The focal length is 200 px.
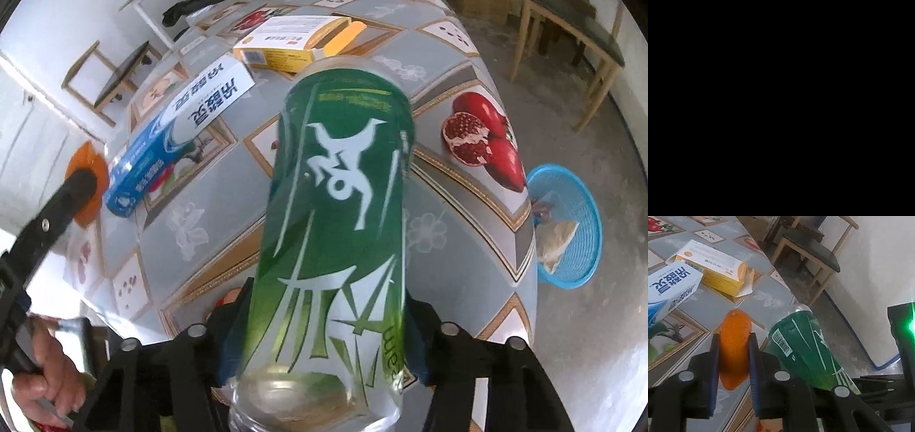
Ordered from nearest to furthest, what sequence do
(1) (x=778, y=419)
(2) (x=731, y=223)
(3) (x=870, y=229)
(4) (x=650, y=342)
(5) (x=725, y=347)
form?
(5) (x=725, y=347) → (4) (x=650, y=342) → (1) (x=778, y=419) → (2) (x=731, y=223) → (3) (x=870, y=229)

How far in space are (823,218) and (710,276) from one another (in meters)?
2.008

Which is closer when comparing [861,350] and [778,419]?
[778,419]

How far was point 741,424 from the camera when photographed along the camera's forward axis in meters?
0.181

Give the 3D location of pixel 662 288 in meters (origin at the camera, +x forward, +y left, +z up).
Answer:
(0.191, 0.134, 0.038)

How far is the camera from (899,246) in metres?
1.294

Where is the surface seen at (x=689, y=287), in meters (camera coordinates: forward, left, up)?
(0.226, 0.116, 0.045)

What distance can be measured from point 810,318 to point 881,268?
1483mm

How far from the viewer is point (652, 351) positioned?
17.2 centimetres

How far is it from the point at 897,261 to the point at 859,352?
0.773m

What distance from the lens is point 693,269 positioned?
244 millimetres

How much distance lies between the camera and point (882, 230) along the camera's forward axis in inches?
54.82

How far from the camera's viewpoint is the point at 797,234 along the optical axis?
1.197 metres

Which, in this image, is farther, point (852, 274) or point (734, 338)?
point (852, 274)

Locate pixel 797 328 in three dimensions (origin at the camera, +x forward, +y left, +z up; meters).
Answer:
(0.236, -0.020, -0.005)

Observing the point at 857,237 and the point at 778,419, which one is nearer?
the point at 778,419

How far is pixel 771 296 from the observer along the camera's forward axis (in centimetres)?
36.6

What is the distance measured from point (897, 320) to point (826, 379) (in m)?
0.097

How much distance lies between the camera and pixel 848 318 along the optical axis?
1653 millimetres

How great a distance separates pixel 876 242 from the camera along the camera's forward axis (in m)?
1.444

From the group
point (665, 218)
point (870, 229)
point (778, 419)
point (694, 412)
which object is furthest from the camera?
point (870, 229)

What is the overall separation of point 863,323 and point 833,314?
27.5 centimetres

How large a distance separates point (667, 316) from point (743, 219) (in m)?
1.501
